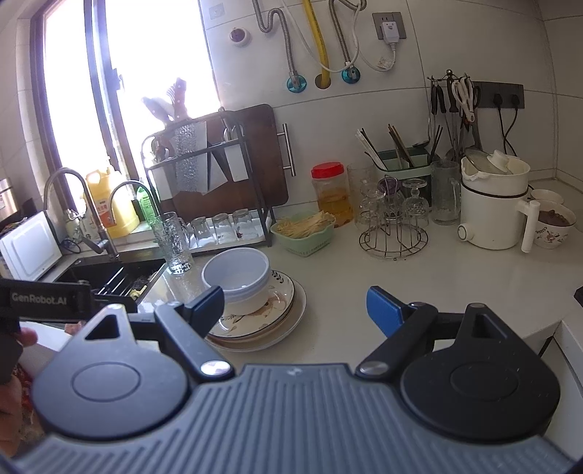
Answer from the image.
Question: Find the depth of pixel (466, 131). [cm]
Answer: About 60.8 centimetres.

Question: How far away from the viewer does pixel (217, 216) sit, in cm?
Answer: About 76.5 centimetres.

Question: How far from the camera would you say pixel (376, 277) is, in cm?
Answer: About 51.5 centimetres.

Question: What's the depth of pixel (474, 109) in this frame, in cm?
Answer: About 57.7 centimetres.

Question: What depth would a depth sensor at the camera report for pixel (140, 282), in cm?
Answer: About 76.8 centimetres.

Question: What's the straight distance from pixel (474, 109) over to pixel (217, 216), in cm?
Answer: About 80.2 centimetres.

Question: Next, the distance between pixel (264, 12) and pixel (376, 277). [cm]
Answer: About 74.9 centimetres.

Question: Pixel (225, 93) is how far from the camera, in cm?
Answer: About 71.4 centimetres.

